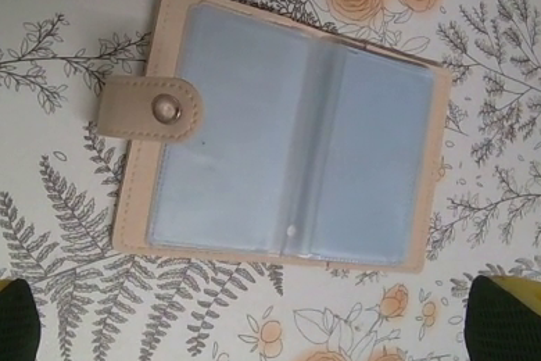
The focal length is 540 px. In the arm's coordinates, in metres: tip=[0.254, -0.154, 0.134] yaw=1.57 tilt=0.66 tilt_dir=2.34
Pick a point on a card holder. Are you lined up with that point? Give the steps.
Card holder: pixel (278, 146)
Going straight down, the gripper lands at: (89, 197)
Offset right in the picture ≈ 0.077 m
Offset up in the picture ≈ 0.016 m
Picture right, in the arm's axes = (cos(yaw), sin(yaw)) = (cos(1.57), sin(1.57)) = (0.001, 1.000)
Picture up, in the arm's axes = (-sin(yaw), cos(yaw)) = (-1.000, 0.001)
Move = offset right * picture right + offset up * picture up = 0.077 * (0.001, 1.000) + 0.016 * (-1.000, 0.001) = (-0.016, 0.077) m
New position = tip + move = (0.254, -0.154) + (-0.016, 0.077) = (0.238, -0.077) m
Length of the move = sqrt((-0.016)^2 + 0.077^2) = 0.079 m
Lined up (within 0.02 m)? 0.079 >= 0.02, so no
